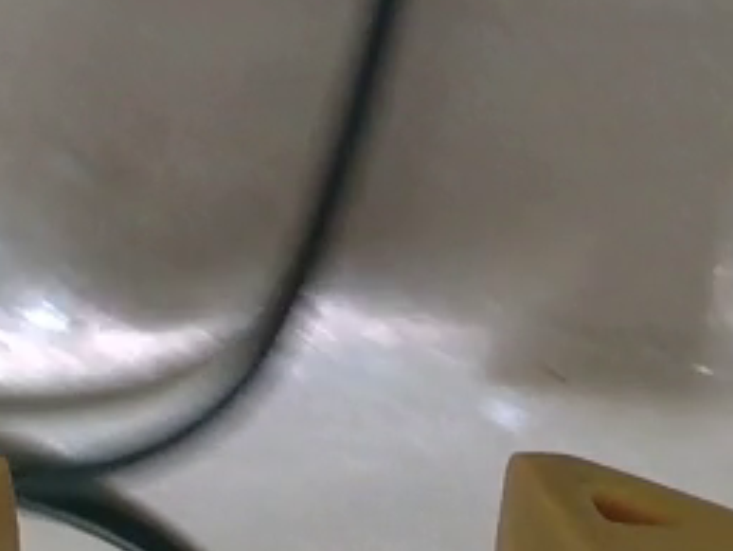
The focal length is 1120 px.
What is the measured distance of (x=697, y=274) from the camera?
4.13 inches

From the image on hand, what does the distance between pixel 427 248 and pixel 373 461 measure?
24 millimetres

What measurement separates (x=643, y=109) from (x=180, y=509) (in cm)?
6.3

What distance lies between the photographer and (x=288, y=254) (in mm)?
107

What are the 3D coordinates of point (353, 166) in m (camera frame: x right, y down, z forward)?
(-0.001, -0.010, 0.102)

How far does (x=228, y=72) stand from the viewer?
0.324 feet

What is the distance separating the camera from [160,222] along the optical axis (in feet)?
0.35

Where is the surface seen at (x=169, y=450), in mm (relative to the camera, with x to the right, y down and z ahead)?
(-21, 18, 118)

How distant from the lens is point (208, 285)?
109mm

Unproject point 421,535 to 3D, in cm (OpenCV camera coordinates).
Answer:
(0.5, 2.6, 12.0)

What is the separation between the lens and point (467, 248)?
0.10 m

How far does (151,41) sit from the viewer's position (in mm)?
98

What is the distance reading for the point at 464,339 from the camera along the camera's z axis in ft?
0.36

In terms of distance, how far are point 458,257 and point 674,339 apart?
0.069 ft

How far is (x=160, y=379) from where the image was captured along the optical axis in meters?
0.11

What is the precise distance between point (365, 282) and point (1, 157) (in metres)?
0.04
